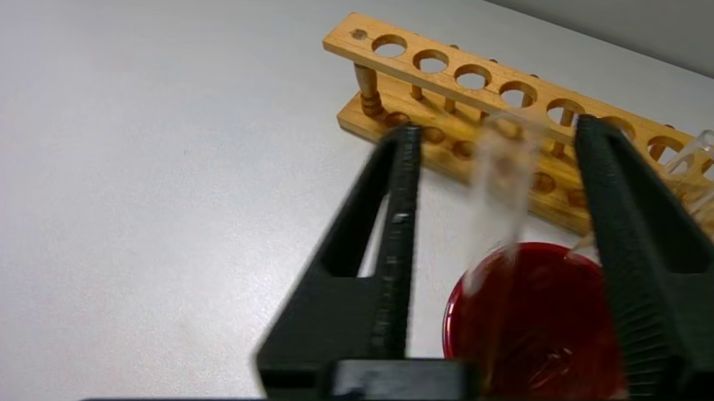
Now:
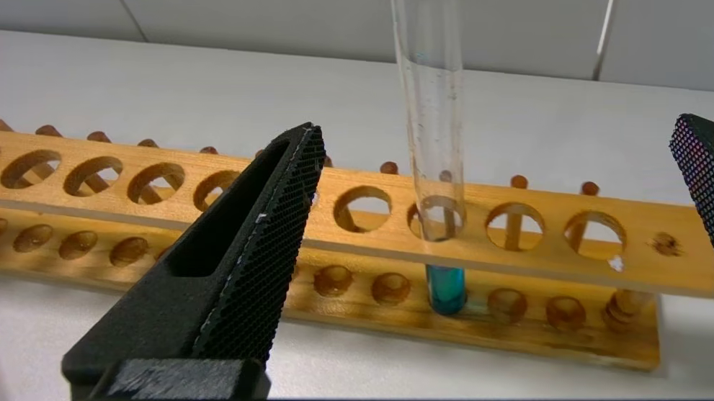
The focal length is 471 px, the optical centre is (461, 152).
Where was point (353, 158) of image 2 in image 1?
hidden
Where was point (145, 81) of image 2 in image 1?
[472, 28]
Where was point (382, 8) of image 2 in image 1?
[702, 21]
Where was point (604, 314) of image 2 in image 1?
out of view
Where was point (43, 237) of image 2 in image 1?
[436, 136]
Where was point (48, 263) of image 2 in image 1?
[446, 158]
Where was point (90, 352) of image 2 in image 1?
on the gripper
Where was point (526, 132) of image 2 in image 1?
out of view
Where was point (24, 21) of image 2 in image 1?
out of view
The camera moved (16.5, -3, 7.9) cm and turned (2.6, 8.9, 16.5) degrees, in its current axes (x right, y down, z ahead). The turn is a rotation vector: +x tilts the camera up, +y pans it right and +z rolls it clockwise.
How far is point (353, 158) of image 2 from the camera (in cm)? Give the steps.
Same point in image 1: hidden, so can't triangulate
Depth ≈ 31.6 cm
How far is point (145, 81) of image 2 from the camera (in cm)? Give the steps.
Same point in image 1: (472, 28)
Lens distortion: small
Corrected for the turn = (472, 28) rotated by (-2.6, -8.9, -16.5) degrees = (367, 61)
Parallax in x = 367 − 145 = 222 px
Pixels from centre = 367 − 461 = -94 px
Depth = (focal length × move right − pixels from centre × move ahead) ÷ parallax = (471 × 16.5 − (-94) × 7.9) ÷ 222 = (7771.5 − (-742.6)) ÷ 222 = 8514.1 ÷ 222 = 38.4 cm
